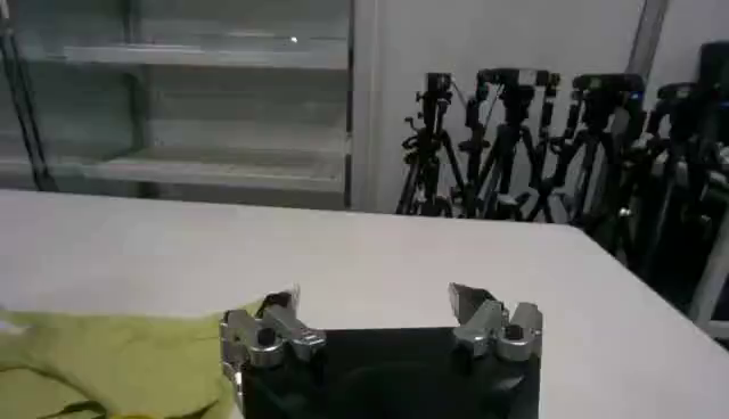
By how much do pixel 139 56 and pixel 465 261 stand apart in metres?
1.14

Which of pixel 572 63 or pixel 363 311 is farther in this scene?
pixel 572 63

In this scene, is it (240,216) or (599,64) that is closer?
(240,216)

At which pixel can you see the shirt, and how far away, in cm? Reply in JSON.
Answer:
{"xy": [115, 358], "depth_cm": 33.2}

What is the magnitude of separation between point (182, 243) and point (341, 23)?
44.98 inches

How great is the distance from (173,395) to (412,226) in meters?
0.46

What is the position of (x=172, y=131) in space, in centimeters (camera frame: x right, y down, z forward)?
(-81.6, -35.3, 155.7)

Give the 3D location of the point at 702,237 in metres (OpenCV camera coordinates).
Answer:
(1.035, 0.065, 1.158)

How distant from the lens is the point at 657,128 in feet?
4.25

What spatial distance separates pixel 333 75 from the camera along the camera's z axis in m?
1.43

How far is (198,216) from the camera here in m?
0.68

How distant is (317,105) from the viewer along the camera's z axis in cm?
146.9

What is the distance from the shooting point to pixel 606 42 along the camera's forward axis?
1498 mm

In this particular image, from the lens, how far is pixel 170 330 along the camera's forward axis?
37.3 cm

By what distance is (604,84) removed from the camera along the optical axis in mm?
1146

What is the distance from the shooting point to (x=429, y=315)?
0.42 m

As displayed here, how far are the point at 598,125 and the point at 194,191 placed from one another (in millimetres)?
1551

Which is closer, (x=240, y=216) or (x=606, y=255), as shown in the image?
(x=606, y=255)
